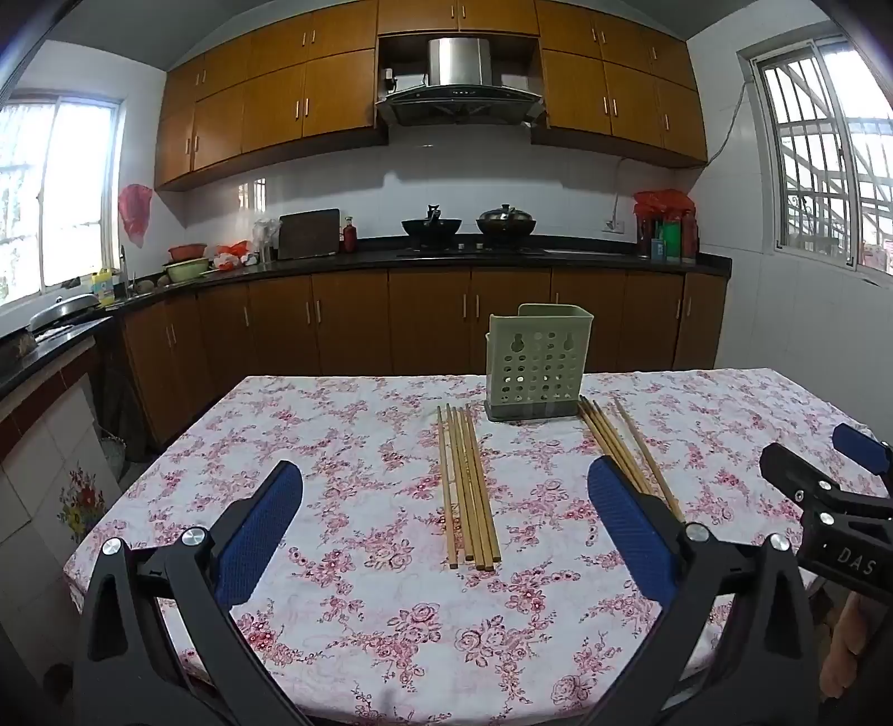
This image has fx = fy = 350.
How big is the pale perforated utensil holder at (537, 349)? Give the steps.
Actual span ≈ 15.6 cm
Edge pixels: (538, 417), (539, 303)
Span in the image = √((539 - 538)² + (417 - 303)²) = 114 px
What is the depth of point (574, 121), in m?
1.423
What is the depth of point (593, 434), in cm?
41.0
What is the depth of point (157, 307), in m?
1.243
